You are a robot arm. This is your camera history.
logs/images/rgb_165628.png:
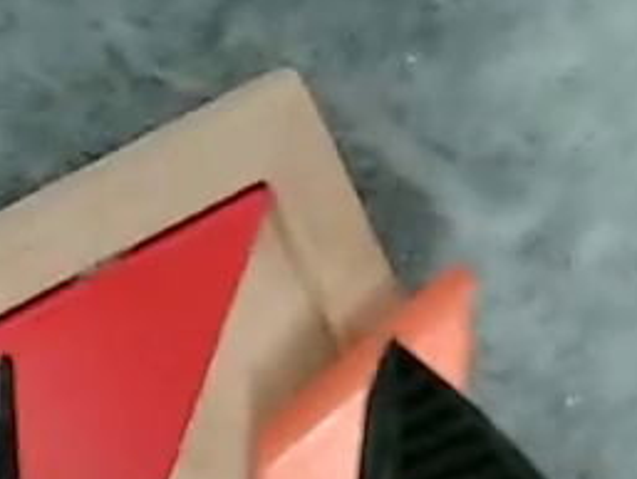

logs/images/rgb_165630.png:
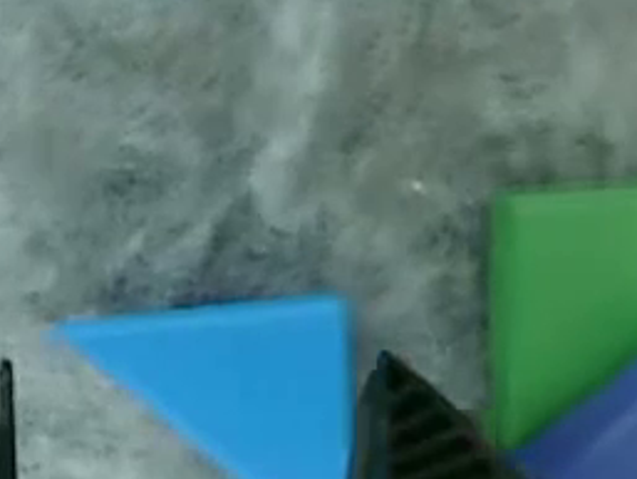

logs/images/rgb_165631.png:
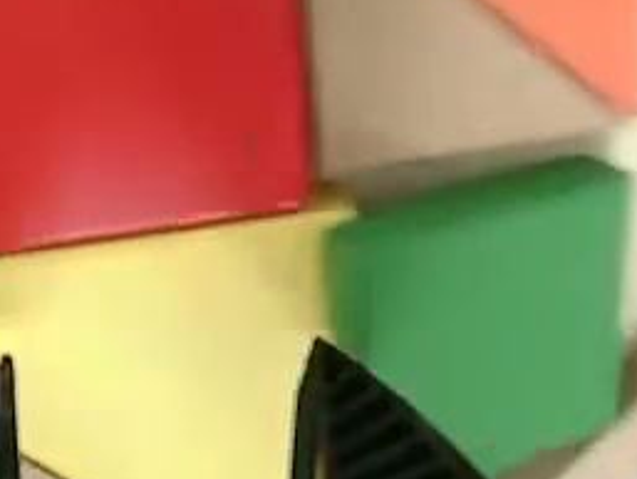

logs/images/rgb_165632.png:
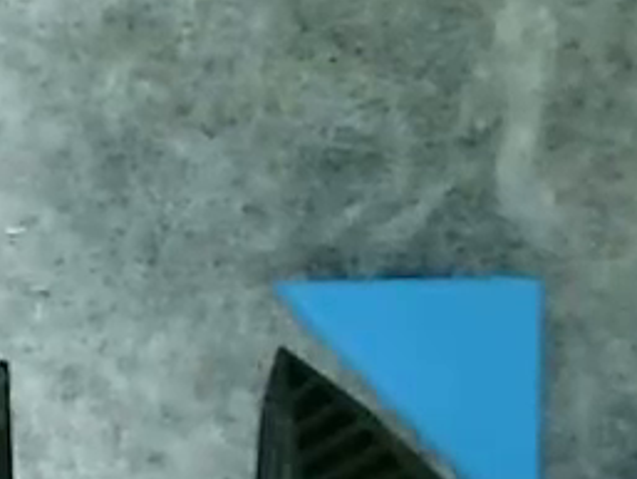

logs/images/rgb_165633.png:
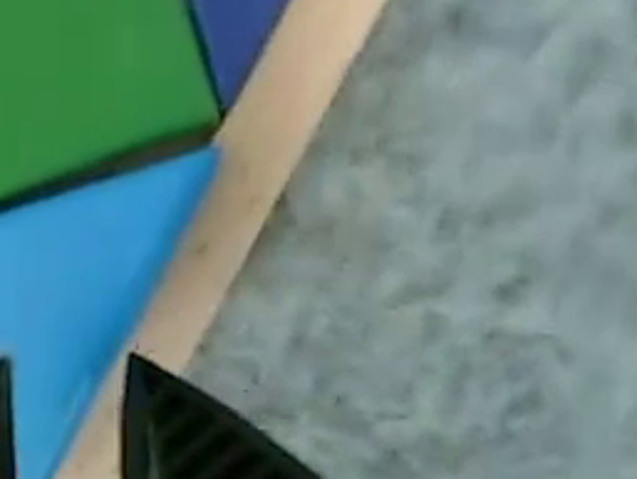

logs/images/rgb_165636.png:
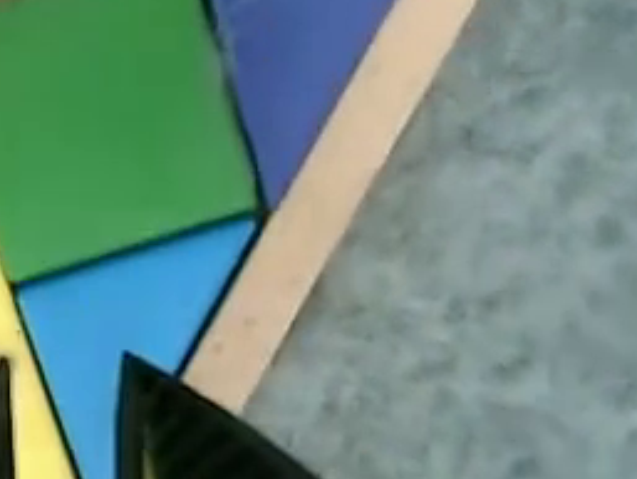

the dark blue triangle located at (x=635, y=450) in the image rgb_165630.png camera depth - 0.131 meters
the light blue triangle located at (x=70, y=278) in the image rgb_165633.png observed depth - 0.127 meters
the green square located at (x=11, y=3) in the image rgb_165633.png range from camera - 0.116 meters
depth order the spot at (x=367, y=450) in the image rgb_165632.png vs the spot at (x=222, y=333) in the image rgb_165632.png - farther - The spot at (x=222, y=333) in the image rgb_165632.png
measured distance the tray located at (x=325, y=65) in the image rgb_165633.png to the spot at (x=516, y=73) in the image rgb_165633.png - 0.025 meters
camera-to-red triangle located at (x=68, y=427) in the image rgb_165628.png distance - 0.134 meters
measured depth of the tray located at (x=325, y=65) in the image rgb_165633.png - 0.125 meters
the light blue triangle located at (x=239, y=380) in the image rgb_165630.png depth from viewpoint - 0.128 meters
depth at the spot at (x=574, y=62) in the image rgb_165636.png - 0.160 meters
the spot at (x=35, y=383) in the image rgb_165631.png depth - 0.132 meters
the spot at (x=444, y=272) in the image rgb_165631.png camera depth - 0.127 meters
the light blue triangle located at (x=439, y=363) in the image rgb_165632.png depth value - 0.145 meters
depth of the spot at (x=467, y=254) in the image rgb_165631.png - 0.127 meters
